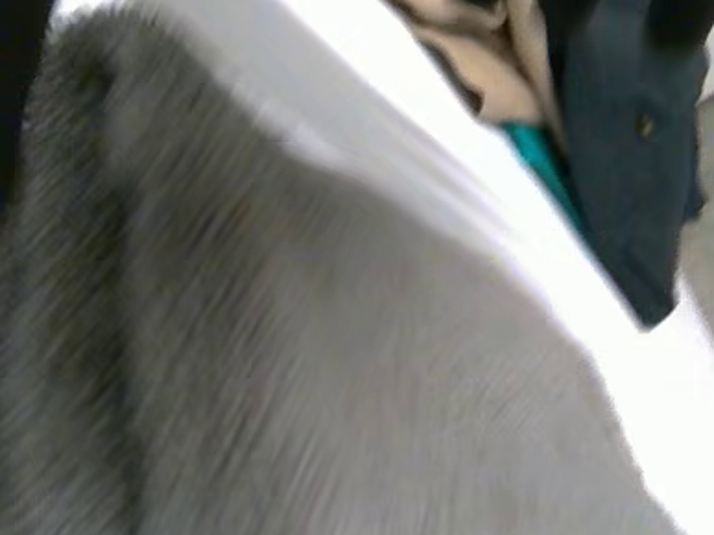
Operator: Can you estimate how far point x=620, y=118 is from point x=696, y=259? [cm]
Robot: 35.5 cm
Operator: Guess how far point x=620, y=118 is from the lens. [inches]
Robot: 19.5 in
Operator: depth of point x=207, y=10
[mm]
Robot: 298 mm
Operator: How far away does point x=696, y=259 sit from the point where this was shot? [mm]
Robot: 784 mm
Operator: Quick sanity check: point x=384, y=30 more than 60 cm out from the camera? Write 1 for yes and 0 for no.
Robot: 0
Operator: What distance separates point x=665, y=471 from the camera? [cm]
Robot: 41.3 cm
